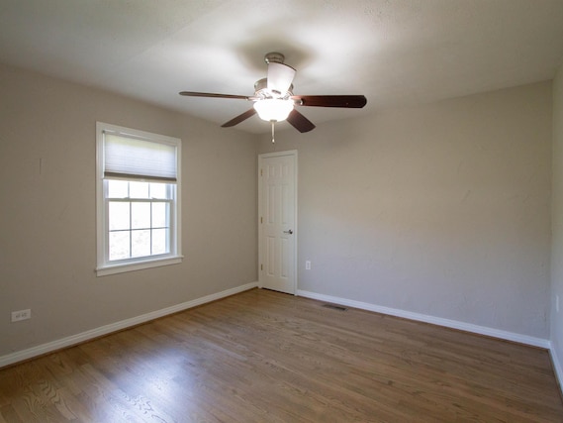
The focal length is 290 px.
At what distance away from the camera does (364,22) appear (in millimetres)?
1813

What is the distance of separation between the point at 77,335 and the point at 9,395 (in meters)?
0.77

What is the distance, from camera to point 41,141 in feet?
8.52

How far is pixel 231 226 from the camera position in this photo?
436 centimetres

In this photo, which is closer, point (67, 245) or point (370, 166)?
point (67, 245)

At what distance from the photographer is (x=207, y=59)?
231 centimetres

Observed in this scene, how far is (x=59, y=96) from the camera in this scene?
270cm

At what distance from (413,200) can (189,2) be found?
9.45 ft

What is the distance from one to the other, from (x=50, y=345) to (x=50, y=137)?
189cm

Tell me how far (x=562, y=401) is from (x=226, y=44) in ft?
11.1

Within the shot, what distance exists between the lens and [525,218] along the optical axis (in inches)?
108

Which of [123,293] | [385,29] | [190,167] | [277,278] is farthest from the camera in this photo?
[277,278]

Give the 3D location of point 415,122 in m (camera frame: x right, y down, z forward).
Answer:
(1.55, -1.03, 3.33)

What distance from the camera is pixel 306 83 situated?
108 inches

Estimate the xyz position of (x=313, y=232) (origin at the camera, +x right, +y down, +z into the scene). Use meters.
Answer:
(0.46, 0.30, 4.19)

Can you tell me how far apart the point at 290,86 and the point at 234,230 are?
263 centimetres

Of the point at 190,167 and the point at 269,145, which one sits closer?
the point at 190,167

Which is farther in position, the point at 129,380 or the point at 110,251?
the point at 110,251

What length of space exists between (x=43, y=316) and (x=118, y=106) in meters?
2.14

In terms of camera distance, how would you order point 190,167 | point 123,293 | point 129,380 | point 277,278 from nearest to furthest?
point 129,380 → point 123,293 → point 190,167 → point 277,278

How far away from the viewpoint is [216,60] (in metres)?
2.33

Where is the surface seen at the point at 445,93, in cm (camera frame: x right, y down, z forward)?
(169, -121, 295)

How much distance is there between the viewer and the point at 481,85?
2746 millimetres
